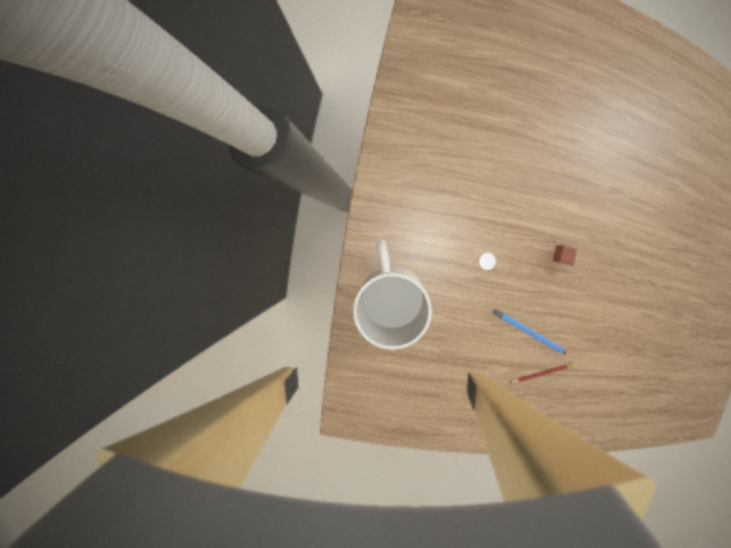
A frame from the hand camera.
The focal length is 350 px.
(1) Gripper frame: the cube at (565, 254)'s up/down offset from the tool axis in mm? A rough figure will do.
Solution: up 43
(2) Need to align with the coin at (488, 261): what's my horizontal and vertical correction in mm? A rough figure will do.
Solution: right 121 and up 33
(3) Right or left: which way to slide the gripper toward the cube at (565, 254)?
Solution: right
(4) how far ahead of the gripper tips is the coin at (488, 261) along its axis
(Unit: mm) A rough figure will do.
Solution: 305
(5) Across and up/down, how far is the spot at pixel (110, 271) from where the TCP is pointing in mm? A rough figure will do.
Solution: left 394 and up 30
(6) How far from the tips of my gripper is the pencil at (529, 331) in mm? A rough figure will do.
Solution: 359
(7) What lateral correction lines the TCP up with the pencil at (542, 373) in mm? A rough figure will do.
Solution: right 212
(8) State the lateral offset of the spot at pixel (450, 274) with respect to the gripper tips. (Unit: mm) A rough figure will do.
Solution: right 70
